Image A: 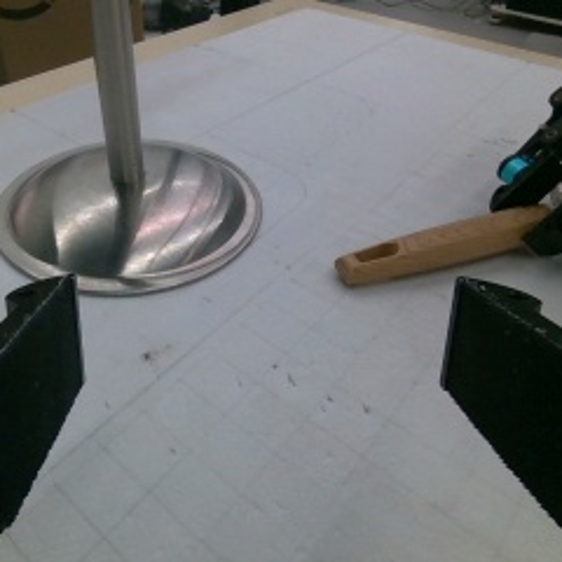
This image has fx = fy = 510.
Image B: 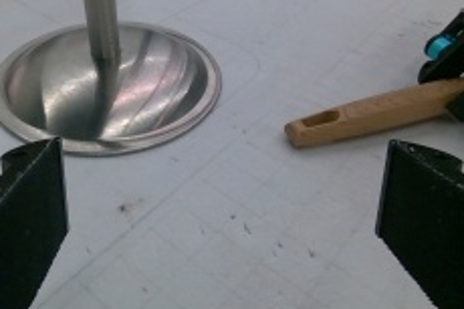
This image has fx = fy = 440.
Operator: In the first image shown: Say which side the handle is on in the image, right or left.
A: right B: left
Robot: A
